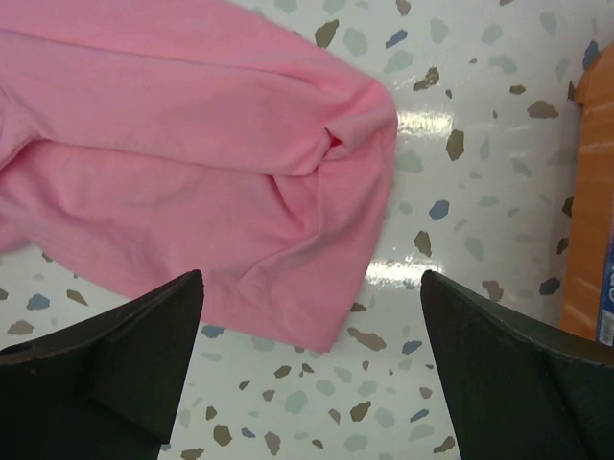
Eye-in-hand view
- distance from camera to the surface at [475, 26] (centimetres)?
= 24.3
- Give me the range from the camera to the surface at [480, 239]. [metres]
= 0.266
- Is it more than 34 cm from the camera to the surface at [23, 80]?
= no
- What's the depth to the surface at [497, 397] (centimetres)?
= 8.8
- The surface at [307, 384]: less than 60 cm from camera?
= yes
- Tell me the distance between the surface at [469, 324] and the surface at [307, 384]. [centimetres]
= 21.1
